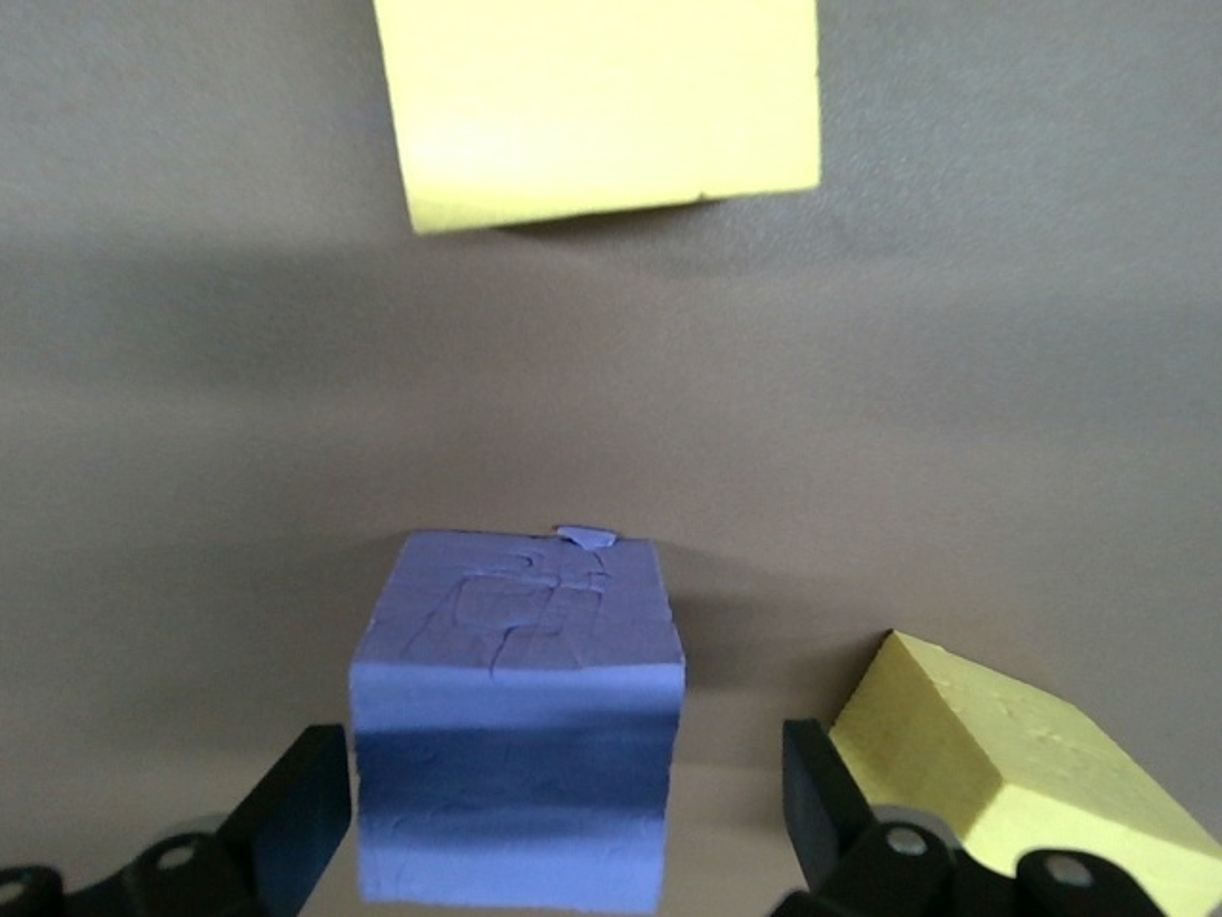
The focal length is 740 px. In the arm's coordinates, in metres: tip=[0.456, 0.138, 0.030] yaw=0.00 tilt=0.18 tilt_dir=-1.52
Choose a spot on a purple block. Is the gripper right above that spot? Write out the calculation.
Purple block: pixel (516, 744)
Spot straight below the gripper: (567, 730)
Gap right in the picture ≈ -0.008 m
Gap up in the picture ≈ 0.014 m
Picture right, in the arm's axes = (cos(yaw), sin(yaw)) = (cos(0.00), sin(0.00)) = (1.000, 0.000)
Picture up, in the arm's axes = (-sin(yaw), cos(yaw)) = (0.000, 1.000)
Move = gap right * picture right + gap up * picture up = -0.008 * (1.000, 0.000) + 0.014 * (0.000, 1.000) = (-0.008, 0.014) m
New position = tip + move = (0.456, 0.138) + (-0.008, 0.014) = (0.448, 0.152) m
Distance to move = sqrt((-0.008)^2 + 0.014^2) = 0.016 m
Lined up (within 0.02 m)? 0.016 < 0.02, so yes
